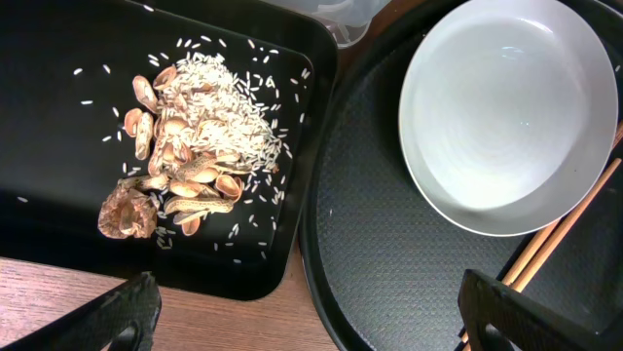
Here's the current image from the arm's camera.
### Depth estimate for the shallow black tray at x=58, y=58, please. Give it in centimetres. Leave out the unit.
21.5

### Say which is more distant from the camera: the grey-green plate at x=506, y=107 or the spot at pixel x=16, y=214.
grey-green plate at x=506, y=107

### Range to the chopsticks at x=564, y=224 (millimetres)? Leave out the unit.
277

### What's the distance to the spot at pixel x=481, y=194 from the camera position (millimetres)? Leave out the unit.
265

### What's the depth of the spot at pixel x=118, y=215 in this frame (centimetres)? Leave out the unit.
21.0

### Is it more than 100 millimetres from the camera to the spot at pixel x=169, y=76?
yes

